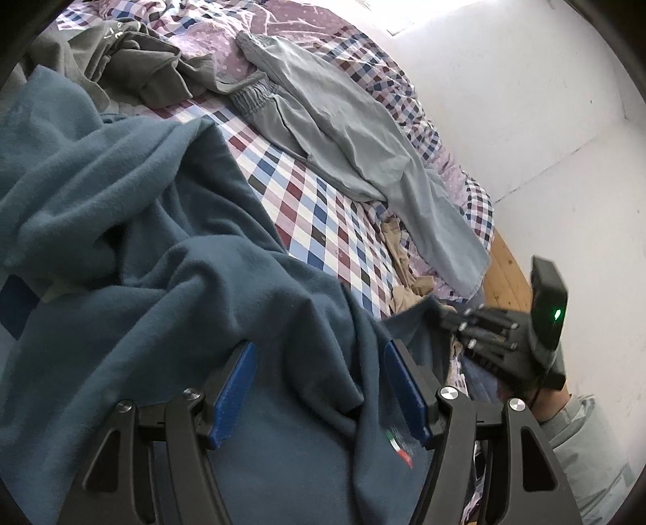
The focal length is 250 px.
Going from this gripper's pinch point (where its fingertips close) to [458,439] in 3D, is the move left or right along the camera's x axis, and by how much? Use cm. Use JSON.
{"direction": "right", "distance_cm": 4.0}

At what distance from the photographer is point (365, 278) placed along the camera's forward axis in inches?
14.17

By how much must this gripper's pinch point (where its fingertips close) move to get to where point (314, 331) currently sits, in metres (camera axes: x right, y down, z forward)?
(-0.001, -0.007, 0.002)

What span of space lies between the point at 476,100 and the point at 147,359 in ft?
4.798

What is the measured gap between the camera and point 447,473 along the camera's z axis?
0.040 meters

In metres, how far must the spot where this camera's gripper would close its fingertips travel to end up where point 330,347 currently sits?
0.009

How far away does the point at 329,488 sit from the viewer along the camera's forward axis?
0.402 ft

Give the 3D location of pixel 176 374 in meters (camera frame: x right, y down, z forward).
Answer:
(-0.062, 0.041, 0.090)

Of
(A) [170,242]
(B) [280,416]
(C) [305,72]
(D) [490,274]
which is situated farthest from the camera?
(D) [490,274]

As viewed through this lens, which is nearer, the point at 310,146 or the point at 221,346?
the point at 221,346

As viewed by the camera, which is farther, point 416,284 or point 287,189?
point 416,284

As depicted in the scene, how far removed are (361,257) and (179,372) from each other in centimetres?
33.6

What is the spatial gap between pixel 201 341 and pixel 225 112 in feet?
1.141

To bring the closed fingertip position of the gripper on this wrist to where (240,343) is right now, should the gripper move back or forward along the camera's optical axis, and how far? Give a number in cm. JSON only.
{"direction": "back", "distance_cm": 2.4}

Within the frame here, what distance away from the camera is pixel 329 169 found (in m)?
0.441

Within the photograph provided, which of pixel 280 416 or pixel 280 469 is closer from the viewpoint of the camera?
pixel 280 469

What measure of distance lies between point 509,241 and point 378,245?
3.630 ft

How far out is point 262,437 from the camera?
0.116m

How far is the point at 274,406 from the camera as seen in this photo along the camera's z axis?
0.132 metres

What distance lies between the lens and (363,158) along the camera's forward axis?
0.527 metres

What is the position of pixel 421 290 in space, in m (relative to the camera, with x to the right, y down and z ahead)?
(0.232, 0.023, 0.525)

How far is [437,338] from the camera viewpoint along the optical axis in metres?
0.253

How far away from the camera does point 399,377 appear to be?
0.093 m

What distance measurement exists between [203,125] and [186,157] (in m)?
0.024

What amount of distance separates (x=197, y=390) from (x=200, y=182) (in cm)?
12.9

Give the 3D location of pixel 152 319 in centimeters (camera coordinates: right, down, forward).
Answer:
(-6.2, 1.4, 7.7)

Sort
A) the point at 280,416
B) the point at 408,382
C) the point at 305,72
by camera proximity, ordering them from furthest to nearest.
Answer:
the point at 305,72 → the point at 280,416 → the point at 408,382
